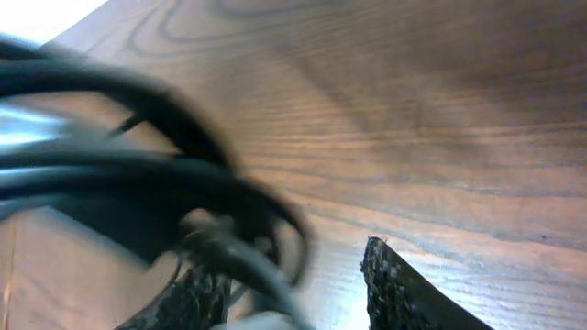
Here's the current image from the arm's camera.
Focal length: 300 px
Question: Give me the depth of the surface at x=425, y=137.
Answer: 20.4 cm

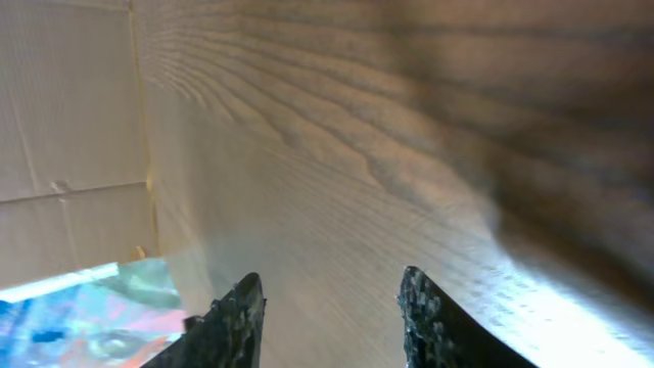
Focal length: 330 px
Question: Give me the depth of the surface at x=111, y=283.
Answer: 85.6 cm

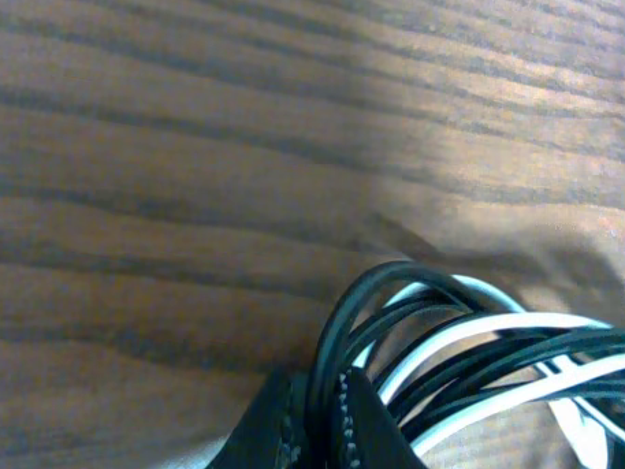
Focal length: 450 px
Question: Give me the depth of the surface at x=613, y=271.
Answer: 13.8 cm

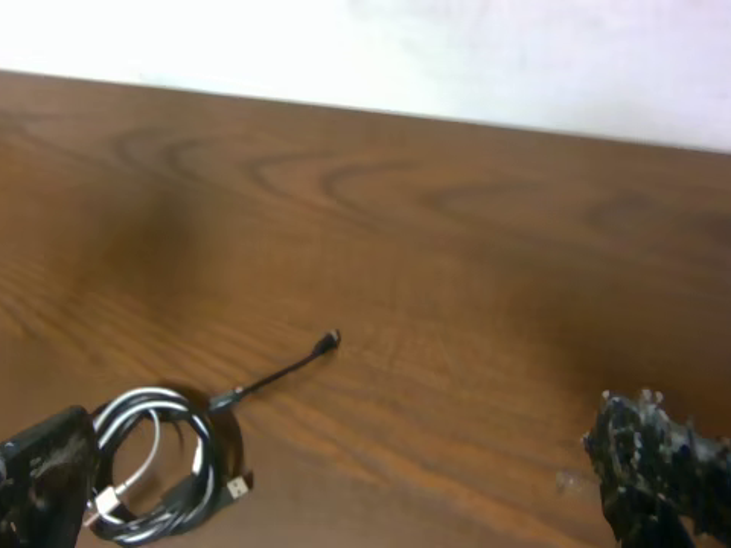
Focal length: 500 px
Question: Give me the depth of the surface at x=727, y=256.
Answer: 38.8 cm

